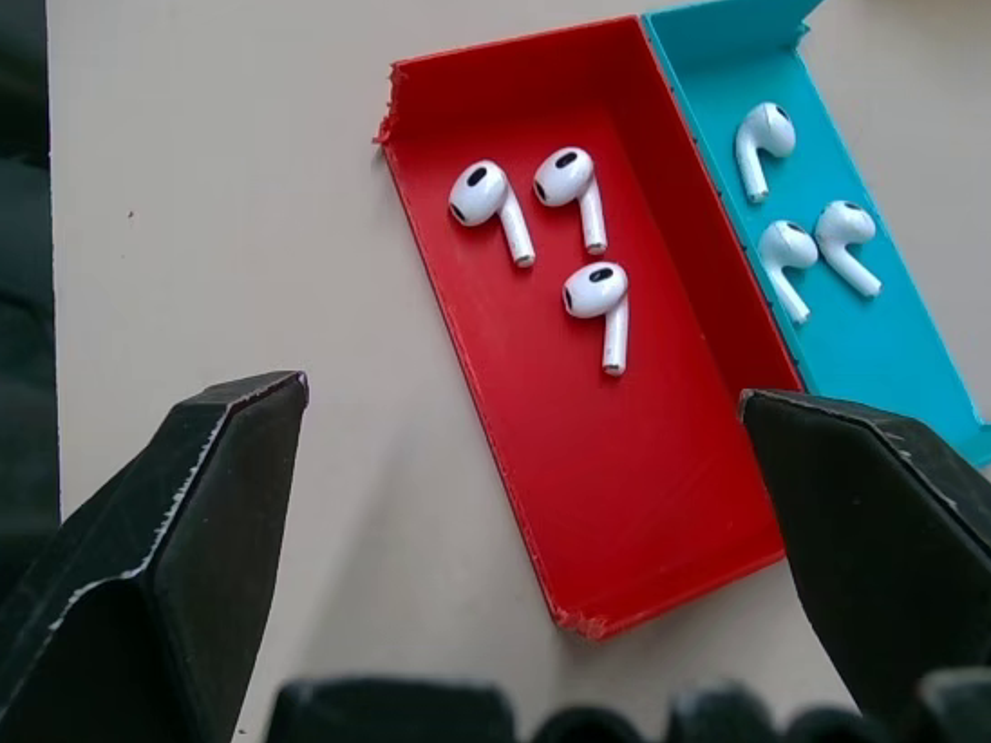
To group a napkin with the shallow blue plastic tray located at (874, 351), which side of the photo, left or right, should it be placed on?
Options: left | right
Answer:
right
Facing the lens head-on, would the shallow blue plastic tray located at (874, 351) be off to your right or left?
Options: right | left
Answer:
left
